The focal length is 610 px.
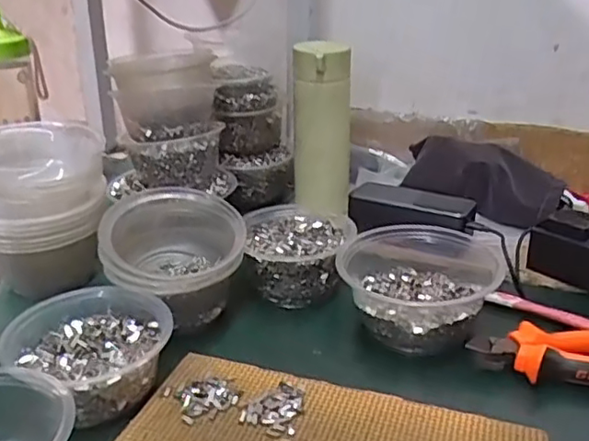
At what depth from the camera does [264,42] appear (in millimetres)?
776

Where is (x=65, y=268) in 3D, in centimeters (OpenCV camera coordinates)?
(-21.7, 4.6, 59.5)

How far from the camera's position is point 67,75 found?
3.378 ft

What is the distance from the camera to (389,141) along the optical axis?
2.713ft

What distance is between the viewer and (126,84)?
2.067 ft

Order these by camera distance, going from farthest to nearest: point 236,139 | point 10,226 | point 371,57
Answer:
point 371,57
point 236,139
point 10,226

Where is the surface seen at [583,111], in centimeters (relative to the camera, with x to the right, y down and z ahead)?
(34.7, -13.1, 72.5)

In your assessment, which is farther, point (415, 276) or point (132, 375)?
point (415, 276)

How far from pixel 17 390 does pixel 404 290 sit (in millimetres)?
316

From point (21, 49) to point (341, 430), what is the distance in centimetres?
69.0

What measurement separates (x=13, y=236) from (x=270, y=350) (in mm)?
244

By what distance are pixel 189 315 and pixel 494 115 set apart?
45.6 cm

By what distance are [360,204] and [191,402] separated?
0.297m

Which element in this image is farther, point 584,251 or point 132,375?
point 584,251

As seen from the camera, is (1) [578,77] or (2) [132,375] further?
(1) [578,77]

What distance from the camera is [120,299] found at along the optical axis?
1.601 ft

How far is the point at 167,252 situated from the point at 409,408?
10.44 inches

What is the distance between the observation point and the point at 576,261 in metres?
0.555

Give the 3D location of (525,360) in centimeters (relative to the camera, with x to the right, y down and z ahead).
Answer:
(17.3, 10.5, 45.4)

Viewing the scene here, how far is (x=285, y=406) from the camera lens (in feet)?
1.394

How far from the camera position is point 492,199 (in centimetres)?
69.0

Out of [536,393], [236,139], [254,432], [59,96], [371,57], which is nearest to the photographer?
[254,432]

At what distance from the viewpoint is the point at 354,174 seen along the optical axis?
79.9 cm
